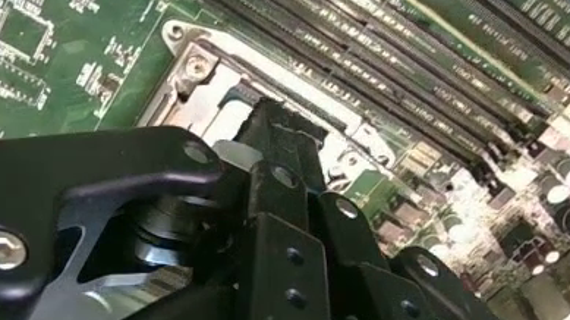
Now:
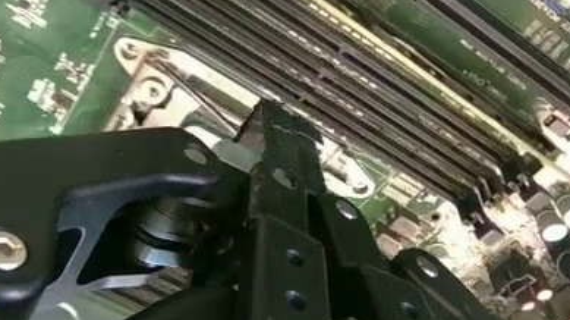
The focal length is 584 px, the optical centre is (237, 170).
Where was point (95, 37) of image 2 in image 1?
[144, 21]
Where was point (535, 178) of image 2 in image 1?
[540, 139]
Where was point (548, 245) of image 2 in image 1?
[552, 208]
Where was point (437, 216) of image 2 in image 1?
[451, 186]
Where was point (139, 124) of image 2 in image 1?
[181, 101]
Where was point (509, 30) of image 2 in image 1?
[510, 5]
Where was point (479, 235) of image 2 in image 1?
[493, 196]
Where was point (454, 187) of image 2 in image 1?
[468, 154]
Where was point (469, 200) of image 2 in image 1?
[482, 165]
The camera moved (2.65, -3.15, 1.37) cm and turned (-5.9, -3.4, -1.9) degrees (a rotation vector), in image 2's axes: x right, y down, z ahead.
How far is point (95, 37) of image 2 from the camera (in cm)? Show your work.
Same point in image 1: (144, 21)
Lens distortion: small
Without the rotation = (144, 21) rotated by (5.9, 3.4, 1.9) degrees = (183, -46)
Disparity in x = 183 - 95 = 88 px
Pixels from centre = 183 - 237 = -54 px
Depth = (focal length * move right - pixels from centre * move ahead) / disparity = (584 * 2.65 - (-54) * 1.37) / 88 = (1547.6 - (-73.98)) / 88 = 1621.58 / 88 = 18.4 cm
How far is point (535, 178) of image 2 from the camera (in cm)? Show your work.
Same point in image 1: (540, 139)
Lens distortion: small
Without the rotation = (540, 139) rotated by (5.9, 3.4, 1.9) degrees = (591, 87)
Disparity in y = 87 - 178 = -91 px
Pixels from centre = 87 - 170 = -83 px
Depth = (focal length * move down - pixels from centre * move ahead) / disparity = (584 * (-3.15) - (-83) * 1.37) / (-91) = (-1839.6 - (-113.71)) / (-91) = -1725.89 / (-91) = 19.0 cm
